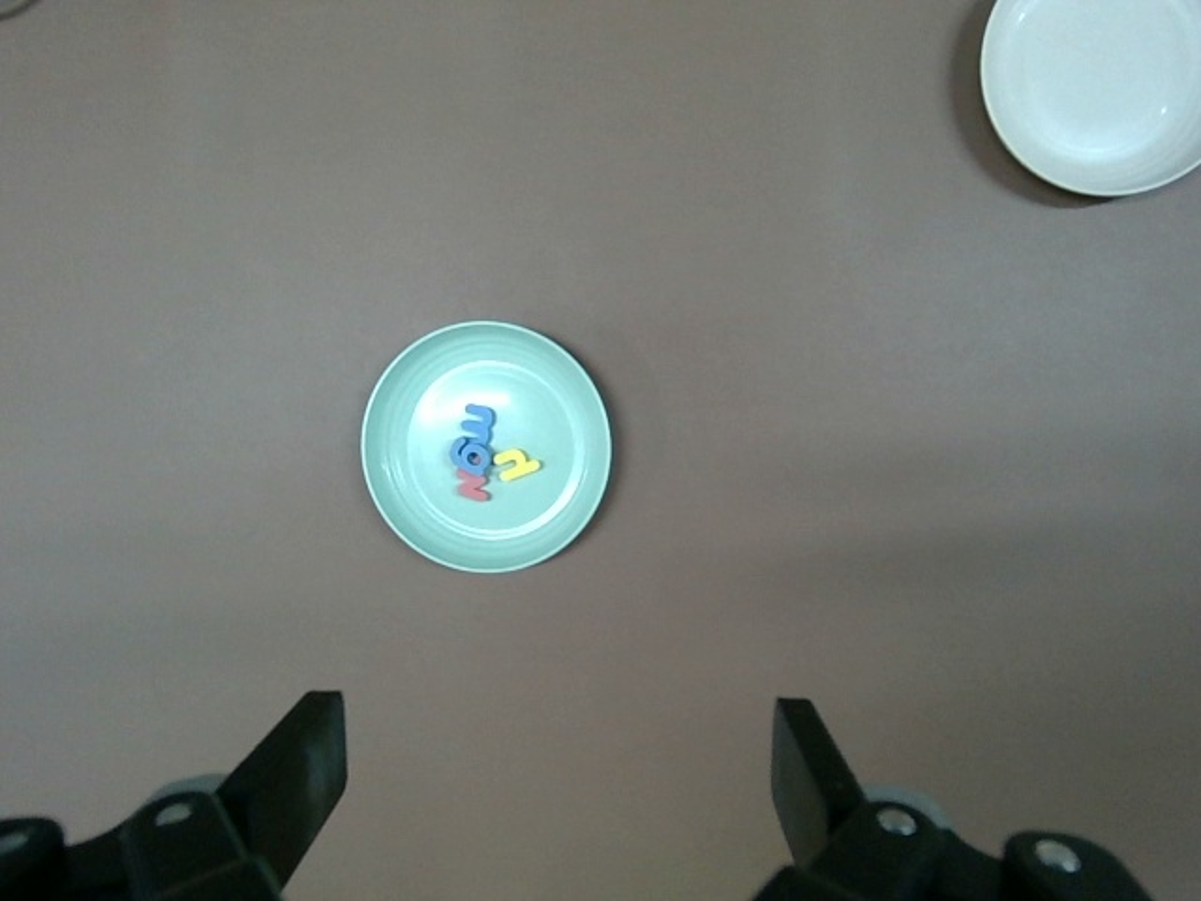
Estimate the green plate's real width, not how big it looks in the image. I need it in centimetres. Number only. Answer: 19.8
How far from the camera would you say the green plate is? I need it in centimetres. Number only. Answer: 58.8
